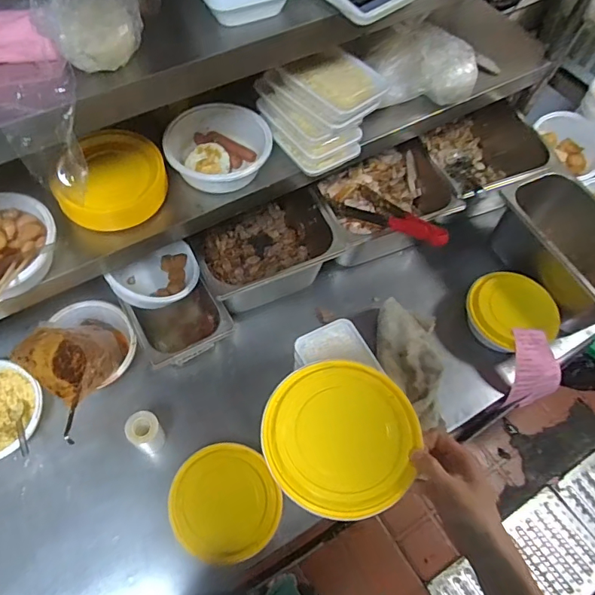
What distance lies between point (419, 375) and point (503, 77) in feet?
2.311

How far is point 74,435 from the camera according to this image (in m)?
0.777

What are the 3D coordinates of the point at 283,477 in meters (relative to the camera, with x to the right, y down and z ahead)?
(-0.016, 0.191, 0.484)

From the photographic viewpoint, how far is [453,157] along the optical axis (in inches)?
45.92

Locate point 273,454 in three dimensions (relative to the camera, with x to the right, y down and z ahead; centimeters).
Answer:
(-2.7, 17.1, 49.5)

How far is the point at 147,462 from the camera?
0.796 meters

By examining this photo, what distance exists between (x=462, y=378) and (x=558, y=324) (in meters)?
0.225

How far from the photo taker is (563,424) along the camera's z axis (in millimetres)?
1774

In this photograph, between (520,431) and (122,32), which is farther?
(520,431)

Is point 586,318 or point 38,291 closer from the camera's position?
point 38,291

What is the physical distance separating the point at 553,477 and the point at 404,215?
4.424 feet

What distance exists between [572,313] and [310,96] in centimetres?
65.4

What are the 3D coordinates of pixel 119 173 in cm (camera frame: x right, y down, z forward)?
(-28.1, -19.3, 72.0)

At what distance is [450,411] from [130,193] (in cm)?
68.5

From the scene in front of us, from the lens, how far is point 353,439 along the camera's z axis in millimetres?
497

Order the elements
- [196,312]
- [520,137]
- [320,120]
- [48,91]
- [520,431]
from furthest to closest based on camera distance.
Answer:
[520,431], [520,137], [196,312], [320,120], [48,91]

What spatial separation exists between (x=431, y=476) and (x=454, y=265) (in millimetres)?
833

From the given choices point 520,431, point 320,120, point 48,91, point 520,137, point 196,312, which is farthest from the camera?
point 520,431

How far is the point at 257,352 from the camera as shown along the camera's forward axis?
96.6 centimetres

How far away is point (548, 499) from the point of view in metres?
1.690

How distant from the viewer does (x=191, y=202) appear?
2.460ft

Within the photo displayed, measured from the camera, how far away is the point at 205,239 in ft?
3.111

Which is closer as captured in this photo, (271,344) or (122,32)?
(122,32)
